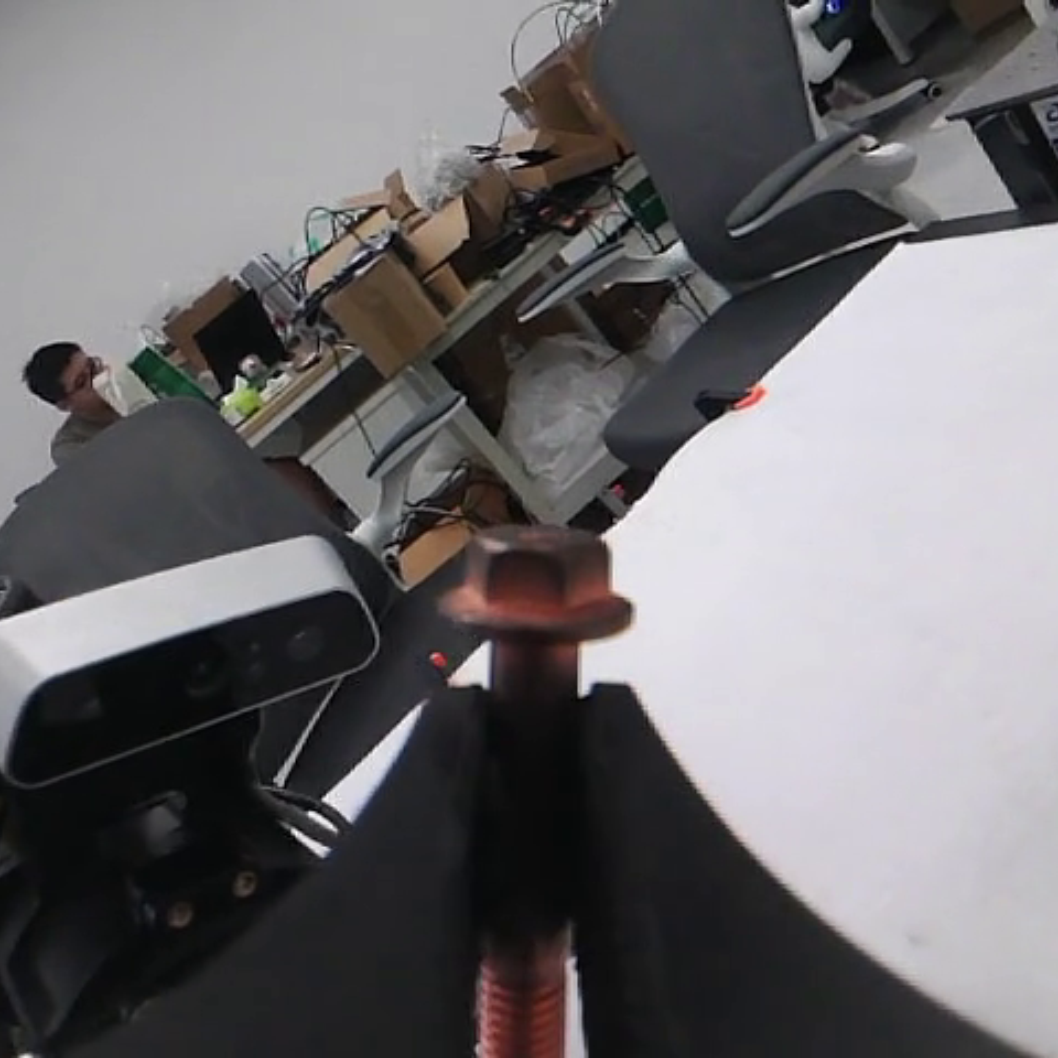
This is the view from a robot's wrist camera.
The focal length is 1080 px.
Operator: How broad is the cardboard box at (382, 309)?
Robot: Around 187mm
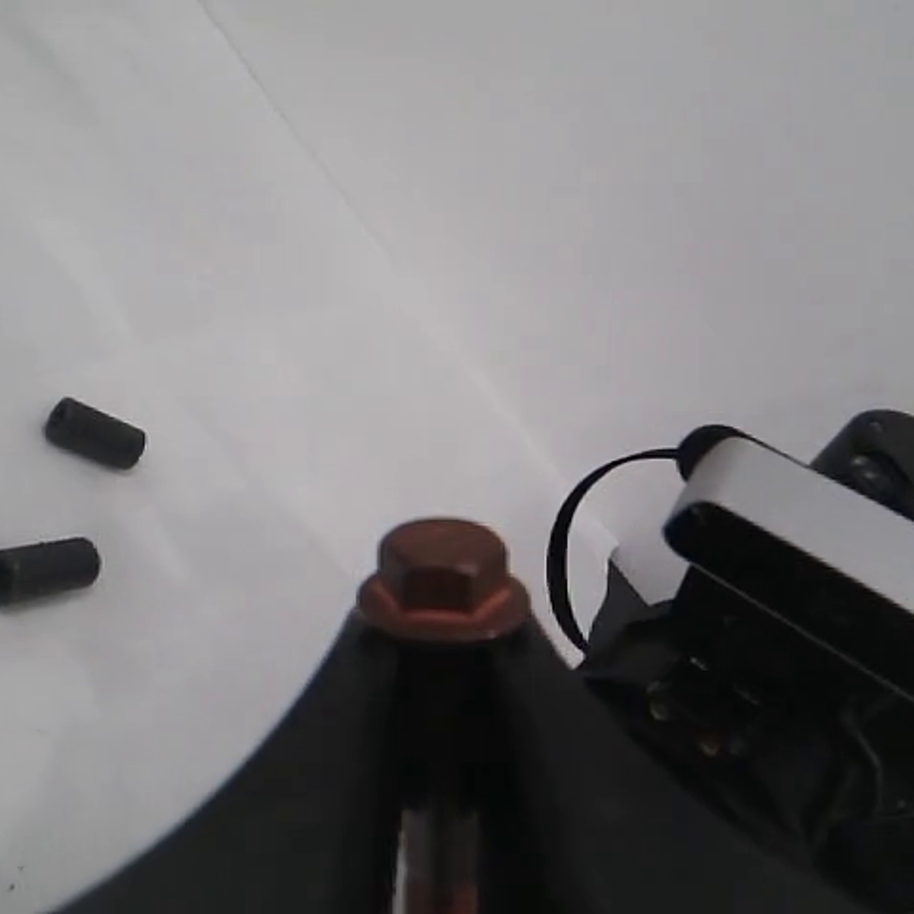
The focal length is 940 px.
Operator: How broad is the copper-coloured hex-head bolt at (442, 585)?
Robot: Around 17mm
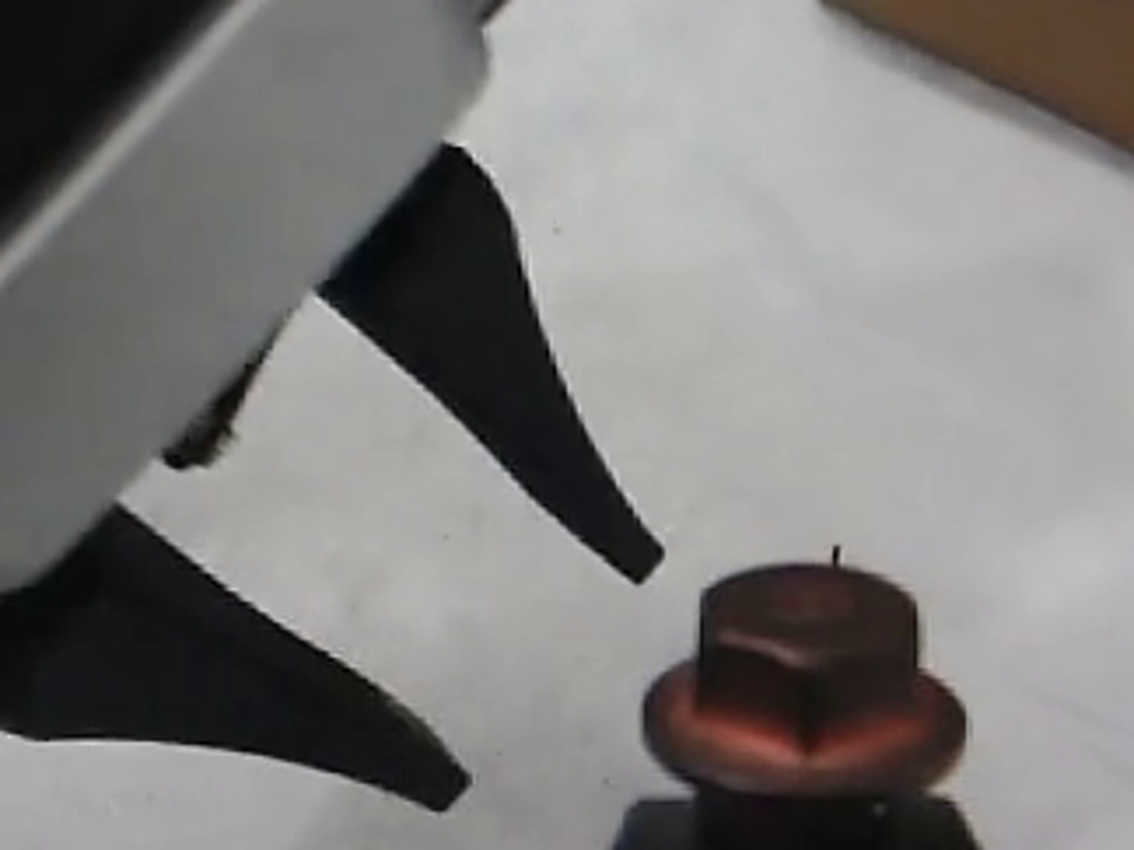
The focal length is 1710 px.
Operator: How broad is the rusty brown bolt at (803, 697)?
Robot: Around 17mm
